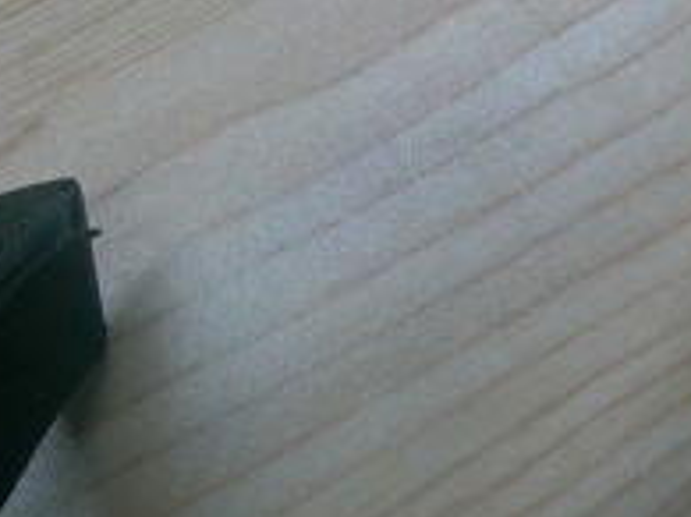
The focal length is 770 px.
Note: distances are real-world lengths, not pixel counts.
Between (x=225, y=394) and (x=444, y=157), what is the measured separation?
0.044m

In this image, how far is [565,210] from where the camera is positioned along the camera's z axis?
0.105 metres

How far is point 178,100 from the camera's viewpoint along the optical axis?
114 millimetres

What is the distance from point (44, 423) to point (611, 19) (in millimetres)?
95

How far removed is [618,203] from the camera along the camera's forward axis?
4.14 inches

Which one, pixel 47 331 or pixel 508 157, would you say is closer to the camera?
pixel 47 331

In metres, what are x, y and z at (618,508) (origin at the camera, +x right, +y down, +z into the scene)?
(0.034, 0.031, 0.094)

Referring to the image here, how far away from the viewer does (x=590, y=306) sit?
0.101 m

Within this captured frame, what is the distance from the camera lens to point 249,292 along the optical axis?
10.5 cm

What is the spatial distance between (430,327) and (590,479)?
28 millimetres

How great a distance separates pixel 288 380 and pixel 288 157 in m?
0.032

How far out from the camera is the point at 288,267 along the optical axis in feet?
0.347

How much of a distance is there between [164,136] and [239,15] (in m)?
0.022

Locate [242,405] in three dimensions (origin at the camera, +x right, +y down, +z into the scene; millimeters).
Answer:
(-13, 19, 101)

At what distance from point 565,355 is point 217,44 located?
2.68 inches

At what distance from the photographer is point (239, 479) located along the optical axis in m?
0.098

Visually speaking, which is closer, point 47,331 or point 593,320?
point 47,331

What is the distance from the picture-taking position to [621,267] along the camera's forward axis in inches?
4.03

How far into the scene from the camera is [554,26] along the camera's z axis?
114mm

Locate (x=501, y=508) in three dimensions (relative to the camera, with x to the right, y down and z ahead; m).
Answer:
(0.019, 0.031, 0.095)
